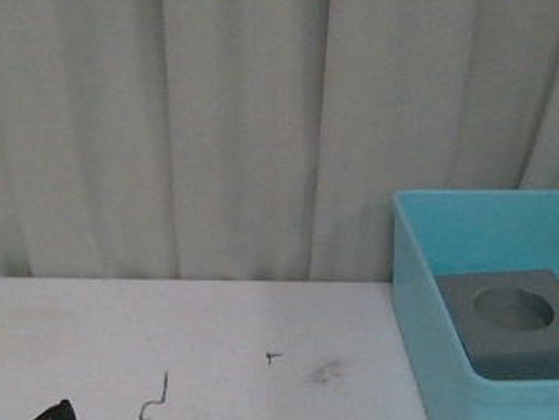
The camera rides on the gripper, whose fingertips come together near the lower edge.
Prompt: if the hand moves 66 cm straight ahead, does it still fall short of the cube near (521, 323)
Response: no

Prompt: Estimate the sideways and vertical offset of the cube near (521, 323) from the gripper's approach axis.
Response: 15.1 cm right, then 17.9 cm down

